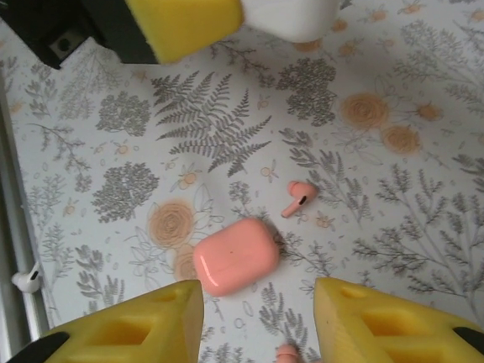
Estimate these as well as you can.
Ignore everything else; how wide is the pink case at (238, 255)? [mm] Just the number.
42
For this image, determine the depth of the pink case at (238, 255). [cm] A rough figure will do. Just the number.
23
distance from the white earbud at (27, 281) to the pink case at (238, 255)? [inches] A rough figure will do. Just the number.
7
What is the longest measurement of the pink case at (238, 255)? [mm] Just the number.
60
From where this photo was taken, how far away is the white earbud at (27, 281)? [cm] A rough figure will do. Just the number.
27
